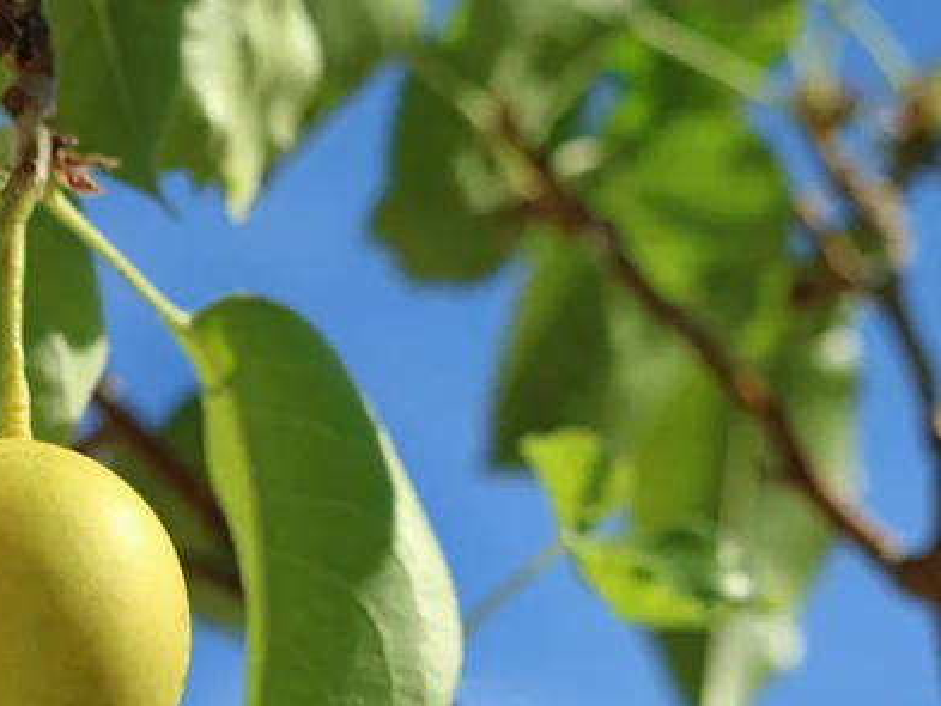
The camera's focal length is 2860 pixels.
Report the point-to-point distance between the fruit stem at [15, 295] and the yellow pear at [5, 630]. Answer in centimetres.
5.4 cm
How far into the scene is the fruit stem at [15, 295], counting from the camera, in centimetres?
35.5 cm
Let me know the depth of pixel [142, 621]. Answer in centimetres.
32.7 cm
